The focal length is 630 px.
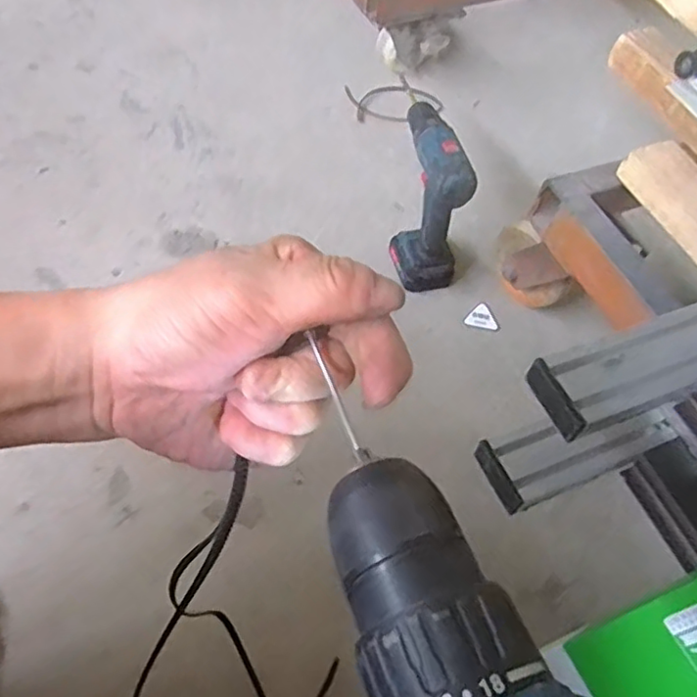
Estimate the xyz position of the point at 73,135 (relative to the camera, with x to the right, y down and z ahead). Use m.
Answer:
(-0.436, -0.338, 0.998)

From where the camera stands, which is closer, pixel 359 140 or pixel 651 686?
pixel 651 686

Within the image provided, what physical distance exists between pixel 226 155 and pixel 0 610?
0.703m

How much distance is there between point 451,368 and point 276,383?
60.0cm

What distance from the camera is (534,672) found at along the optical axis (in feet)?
0.500

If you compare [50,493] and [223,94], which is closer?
[50,493]

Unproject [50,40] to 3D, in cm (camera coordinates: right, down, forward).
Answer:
(-54.9, -56.7, 115.9)

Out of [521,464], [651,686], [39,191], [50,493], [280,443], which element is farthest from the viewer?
[39,191]

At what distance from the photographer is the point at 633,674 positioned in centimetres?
37.1

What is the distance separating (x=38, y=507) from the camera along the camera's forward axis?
0.673 meters

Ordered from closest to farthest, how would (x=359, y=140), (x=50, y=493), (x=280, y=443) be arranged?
(x=280, y=443)
(x=50, y=493)
(x=359, y=140)

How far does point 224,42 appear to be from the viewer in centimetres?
119.7

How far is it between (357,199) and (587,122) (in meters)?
0.486

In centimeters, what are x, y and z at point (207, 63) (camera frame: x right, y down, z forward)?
(-26.0, -52.5, 115.6)

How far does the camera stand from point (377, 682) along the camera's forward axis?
160 mm

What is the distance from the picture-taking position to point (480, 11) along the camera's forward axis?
121.0 centimetres

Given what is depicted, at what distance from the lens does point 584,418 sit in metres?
0.371

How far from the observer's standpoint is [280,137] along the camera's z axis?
104.9cm

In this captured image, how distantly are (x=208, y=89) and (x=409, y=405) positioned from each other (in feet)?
2.289

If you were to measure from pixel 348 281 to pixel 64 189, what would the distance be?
85.1 cm

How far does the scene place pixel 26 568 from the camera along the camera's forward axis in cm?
64.2

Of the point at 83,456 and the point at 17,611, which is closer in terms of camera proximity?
the point at 17,611

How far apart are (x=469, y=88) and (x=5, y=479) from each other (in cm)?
98.3
